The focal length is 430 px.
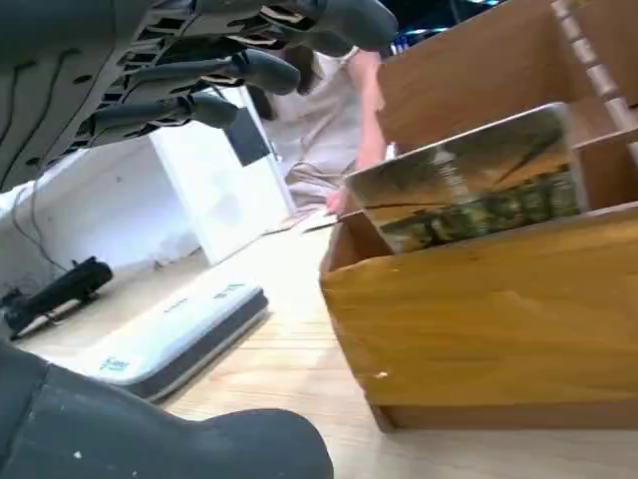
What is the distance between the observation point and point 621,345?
0.126m

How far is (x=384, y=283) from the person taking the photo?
14.5cm

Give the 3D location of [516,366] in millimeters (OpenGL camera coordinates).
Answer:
(63, -41, -140)

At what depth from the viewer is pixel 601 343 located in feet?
0.418

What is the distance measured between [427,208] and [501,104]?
0.512ft

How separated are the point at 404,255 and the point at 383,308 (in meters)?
0.021

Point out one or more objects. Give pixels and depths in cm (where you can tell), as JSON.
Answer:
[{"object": "sensor", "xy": [180, 334]}, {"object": "card", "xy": [470, 180], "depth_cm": 11.7}, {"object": "box wall", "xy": [509, 310], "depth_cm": 13.3}]

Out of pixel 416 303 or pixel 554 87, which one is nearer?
pixel 416 303

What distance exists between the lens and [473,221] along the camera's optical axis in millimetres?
130

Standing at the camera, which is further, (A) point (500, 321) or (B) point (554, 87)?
(B) point (554, 87)

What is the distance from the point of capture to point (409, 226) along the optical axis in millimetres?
135

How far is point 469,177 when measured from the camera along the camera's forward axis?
11.7 centimetres

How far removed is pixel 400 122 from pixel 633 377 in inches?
7.36

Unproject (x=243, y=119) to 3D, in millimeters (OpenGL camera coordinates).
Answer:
(-97, 154, -548)

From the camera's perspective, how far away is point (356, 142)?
97.1 cm

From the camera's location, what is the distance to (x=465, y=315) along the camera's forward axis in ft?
0.456

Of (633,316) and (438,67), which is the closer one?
(633,316)
